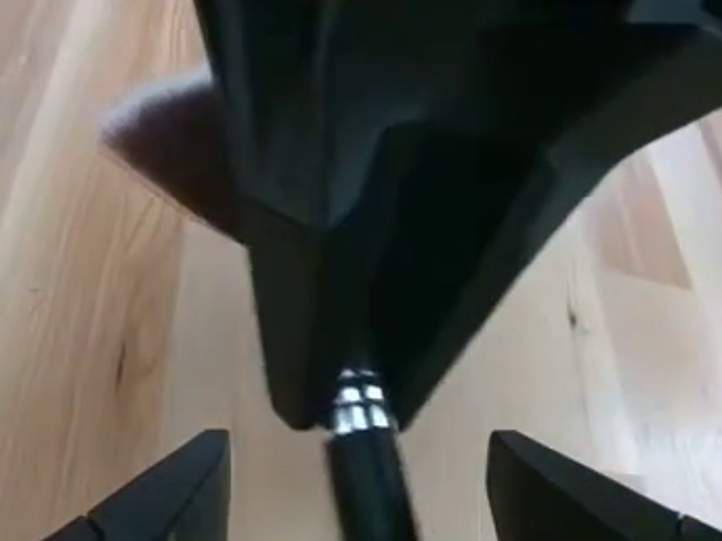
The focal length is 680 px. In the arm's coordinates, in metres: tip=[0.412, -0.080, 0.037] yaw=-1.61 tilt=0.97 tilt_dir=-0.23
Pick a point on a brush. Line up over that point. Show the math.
Brush: pixel (366, 512)
Spot straight below the gripper: (365, 464)
Error right in the image ≈ -0.004 m
Error up in the image ≈ -0.011 m
Image right, in the arm's axes = (cos(yaw), sin(yaw)) = (cos(-1.61), sin(-1.61)) = (-0.039, -0.999)
Image up, in the arm's axes = (-sin(yaw), cos(yaw)) = (0.999, -0.039)
Move = error right · image right + error up · image up = -0.004 · (-0.039, -0.999) + (-0.011) · (0.999, -0.039) = (-0.011, 0.004) m
Target = tip + move = (0.412, -0.080) + (-0.011, 0.004) = (0.401, -0.076) m
Length of the move = √((-0.011)² + 0.004²) = 0.012 m
Lined up already (within 0.02 m)? 0.012 < 0.02, so yes
